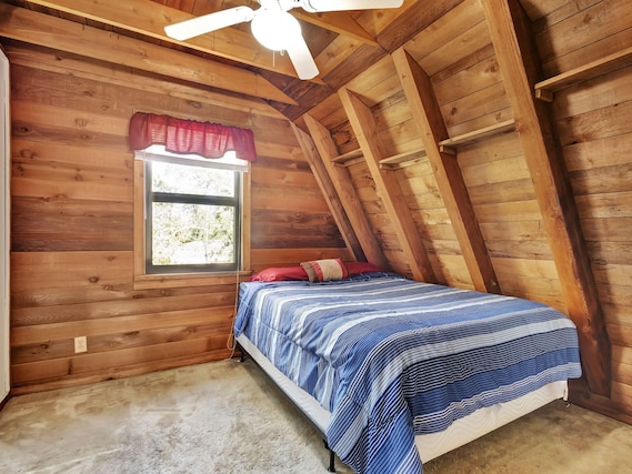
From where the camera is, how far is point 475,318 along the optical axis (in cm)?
177

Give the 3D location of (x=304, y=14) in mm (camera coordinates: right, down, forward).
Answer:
(-57, -1165, 1821)

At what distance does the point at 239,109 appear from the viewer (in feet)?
10.3

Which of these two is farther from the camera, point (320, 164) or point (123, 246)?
point (320, 164)

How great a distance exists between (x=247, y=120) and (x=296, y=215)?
39.1 inches

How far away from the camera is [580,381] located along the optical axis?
2264mm

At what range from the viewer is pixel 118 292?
269cm

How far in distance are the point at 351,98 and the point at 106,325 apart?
97.9 inches

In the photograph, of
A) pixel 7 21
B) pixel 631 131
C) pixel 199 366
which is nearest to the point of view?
pixel 631 131

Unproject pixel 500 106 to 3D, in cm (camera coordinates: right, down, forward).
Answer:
(104, -74, 192)

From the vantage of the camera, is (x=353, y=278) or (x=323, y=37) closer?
(x=323, y=37)

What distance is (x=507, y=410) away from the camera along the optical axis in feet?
5.61

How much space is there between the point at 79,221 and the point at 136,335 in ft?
3.14

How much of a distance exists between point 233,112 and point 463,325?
257 cm

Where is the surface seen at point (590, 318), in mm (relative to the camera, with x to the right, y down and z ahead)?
(1603, 473, 1987)

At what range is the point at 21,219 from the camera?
2.39 meters

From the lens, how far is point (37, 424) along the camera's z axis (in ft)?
6.69

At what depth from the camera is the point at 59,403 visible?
90.1 inches

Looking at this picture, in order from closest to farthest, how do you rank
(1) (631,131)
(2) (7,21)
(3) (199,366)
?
(1) (631,131)
(2) (7,21)
(3) (199,366)

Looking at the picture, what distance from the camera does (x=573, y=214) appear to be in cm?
187

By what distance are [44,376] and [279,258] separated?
6.36 ft

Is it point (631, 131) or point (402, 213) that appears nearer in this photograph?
point (631, 131)

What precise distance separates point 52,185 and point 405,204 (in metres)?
2.60
